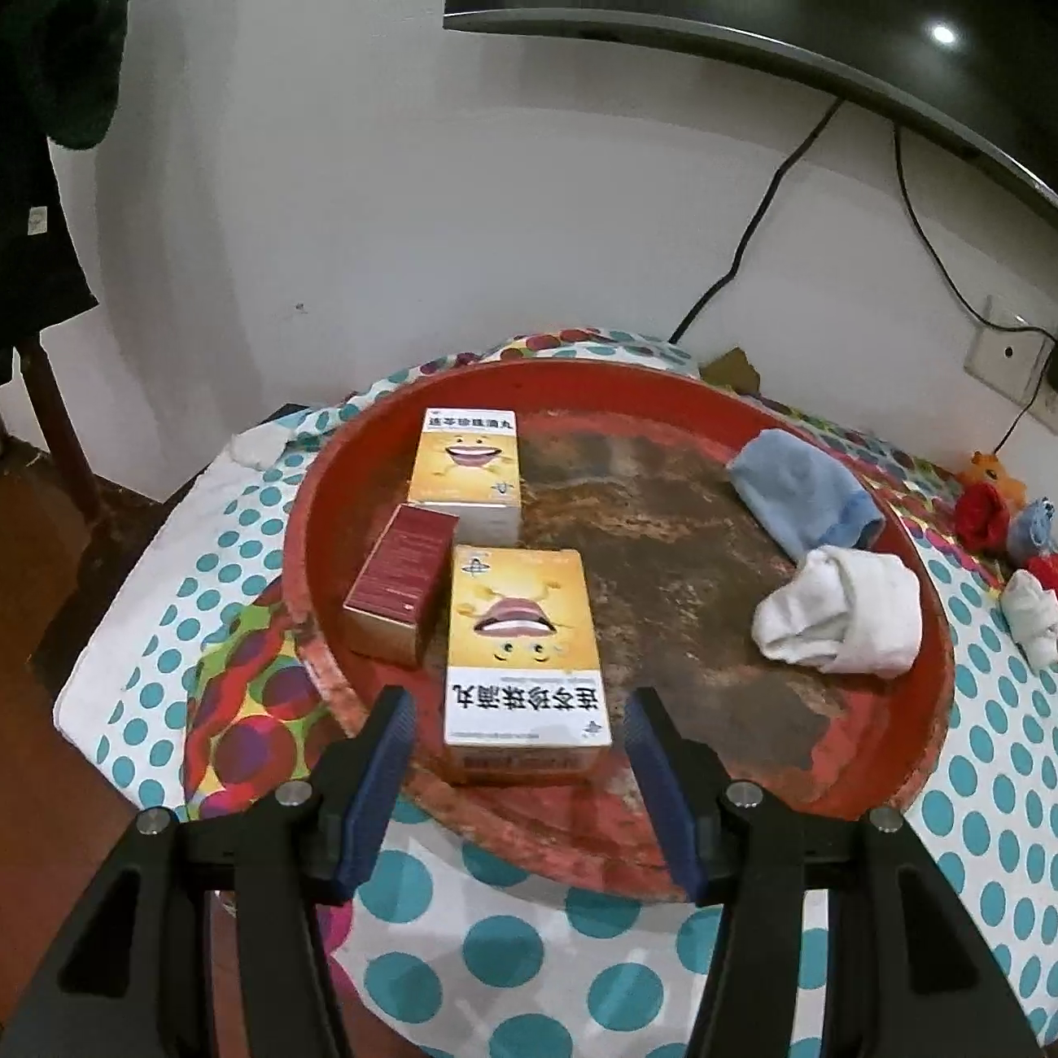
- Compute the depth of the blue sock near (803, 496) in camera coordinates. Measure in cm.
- 24.5 centimetres.
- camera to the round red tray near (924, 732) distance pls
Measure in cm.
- 13.9 centimetres.
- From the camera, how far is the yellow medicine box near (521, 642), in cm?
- 16.3 centimetres.
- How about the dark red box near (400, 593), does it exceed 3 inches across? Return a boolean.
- False
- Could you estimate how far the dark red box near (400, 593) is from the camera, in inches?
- 6.8 inches.
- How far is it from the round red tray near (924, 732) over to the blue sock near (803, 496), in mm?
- 148 millimetres.
